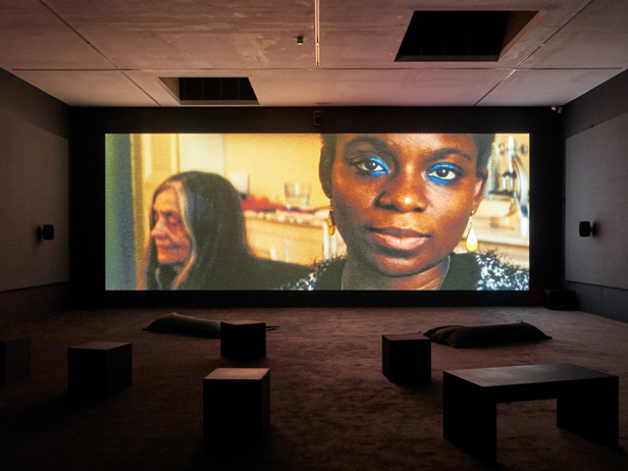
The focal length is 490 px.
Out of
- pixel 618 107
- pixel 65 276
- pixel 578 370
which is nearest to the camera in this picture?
pixel 578 370

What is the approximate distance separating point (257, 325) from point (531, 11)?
3837mm

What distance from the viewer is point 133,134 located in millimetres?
7483

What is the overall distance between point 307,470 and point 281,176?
5.67 meters

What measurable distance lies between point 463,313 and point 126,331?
14.1 ft

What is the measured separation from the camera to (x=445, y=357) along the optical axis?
4.12 meters

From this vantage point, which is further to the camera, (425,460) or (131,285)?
(131,285)

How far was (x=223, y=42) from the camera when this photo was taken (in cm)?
499

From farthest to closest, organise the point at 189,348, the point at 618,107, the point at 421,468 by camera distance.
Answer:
1. the point at 618,107
2. the point at 189,348
3. the point at 421,468

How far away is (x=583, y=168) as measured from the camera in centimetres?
683

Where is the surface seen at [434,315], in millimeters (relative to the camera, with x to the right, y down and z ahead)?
(1605, 1063, 6511)

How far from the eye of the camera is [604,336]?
16.3 ft

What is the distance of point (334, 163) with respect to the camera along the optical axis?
7.42m

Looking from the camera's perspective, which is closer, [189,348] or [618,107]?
[189,348]

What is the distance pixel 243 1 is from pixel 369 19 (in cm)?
115

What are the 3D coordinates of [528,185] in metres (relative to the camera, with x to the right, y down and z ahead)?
(3.27, -0.77, 7.47)

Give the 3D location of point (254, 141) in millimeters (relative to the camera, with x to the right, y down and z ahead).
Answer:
(-905, -1432, 7436)

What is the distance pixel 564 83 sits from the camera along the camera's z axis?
6315 mm

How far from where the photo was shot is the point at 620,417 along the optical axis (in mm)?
2710

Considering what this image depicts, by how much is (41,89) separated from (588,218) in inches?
299

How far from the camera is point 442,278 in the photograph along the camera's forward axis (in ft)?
24.3

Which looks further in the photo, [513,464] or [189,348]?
[189,348]

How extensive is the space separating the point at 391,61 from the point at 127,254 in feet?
15.6
